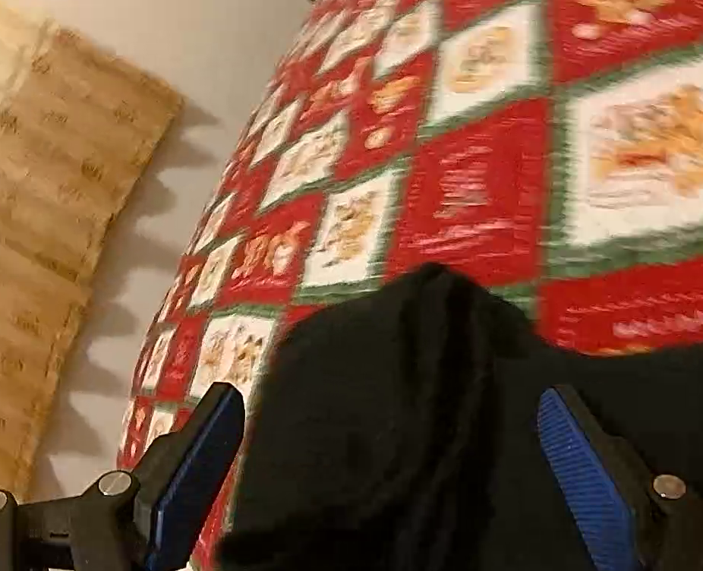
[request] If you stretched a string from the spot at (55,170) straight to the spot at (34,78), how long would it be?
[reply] The spot at (55,170) and the spot at (34,78) sit about 13 in from each other.
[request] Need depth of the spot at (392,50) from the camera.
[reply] The spot at (392,50) lies at roughly 15 in from the camera.
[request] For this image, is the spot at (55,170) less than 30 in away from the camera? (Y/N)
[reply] N.
